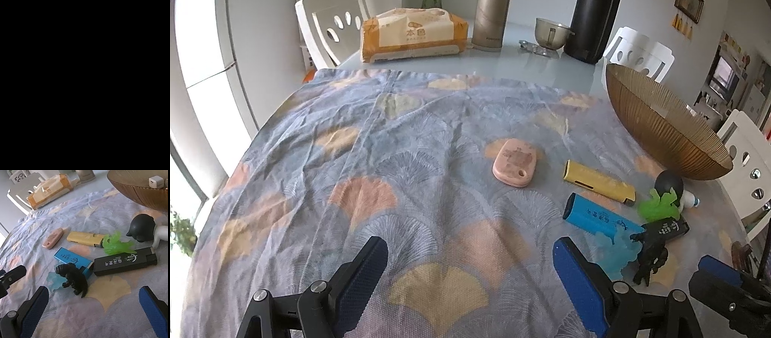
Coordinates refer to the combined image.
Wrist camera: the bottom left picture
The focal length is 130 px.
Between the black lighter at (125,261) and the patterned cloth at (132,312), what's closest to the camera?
the patterned cloth
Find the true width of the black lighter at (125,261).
24mm
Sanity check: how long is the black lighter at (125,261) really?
82mm
